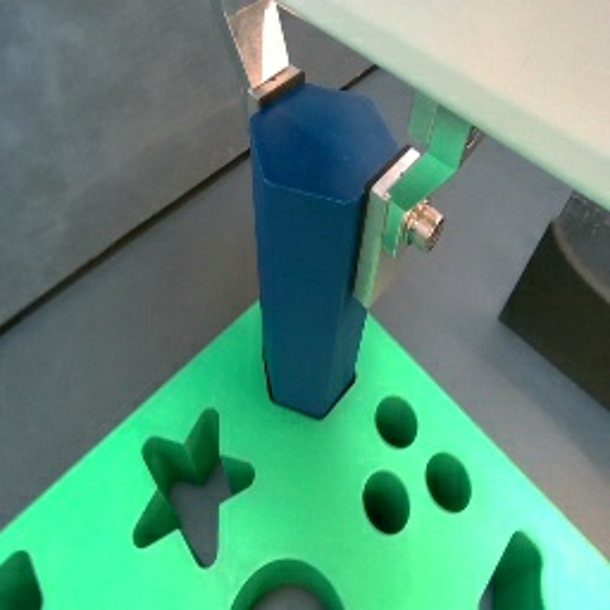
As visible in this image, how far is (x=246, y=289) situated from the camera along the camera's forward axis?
29.5 cm

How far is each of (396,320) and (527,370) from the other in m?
0.095

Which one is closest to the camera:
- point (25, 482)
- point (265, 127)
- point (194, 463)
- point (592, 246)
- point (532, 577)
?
point (265, 127)

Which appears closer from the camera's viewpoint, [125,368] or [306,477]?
[306,477]

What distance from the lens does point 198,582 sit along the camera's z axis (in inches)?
6.13

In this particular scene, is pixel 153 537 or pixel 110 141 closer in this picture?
pixel 153 537

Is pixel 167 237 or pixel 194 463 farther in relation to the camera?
pixel 167 237

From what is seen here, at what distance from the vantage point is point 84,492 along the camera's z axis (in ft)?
0.567

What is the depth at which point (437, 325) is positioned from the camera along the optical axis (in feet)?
0.926

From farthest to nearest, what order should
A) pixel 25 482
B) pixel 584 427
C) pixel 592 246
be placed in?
1. pixel 592 246
2. pixel 584 427
3. pixel 25 482

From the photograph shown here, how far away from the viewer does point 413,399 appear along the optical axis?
19.7 centimetres

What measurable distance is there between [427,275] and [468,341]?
53mm

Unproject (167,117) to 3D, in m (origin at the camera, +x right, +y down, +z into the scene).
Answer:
(-0.115, -0.126, 0.327)

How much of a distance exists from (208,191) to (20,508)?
0.229m

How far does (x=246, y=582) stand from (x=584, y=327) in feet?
0.775

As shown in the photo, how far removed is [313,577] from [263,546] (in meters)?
0.027

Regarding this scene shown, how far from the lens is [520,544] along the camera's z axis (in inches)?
6.77

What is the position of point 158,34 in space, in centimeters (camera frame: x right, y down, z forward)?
(-12.0, -17.6, 31.7)

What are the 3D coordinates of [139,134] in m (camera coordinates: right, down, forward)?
(-0.135, -0.110, 0.315)

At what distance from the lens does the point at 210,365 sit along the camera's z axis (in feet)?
0.675

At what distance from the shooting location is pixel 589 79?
6.1 cm

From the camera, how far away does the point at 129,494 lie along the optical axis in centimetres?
17.3

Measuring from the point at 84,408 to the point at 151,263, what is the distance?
101 mm
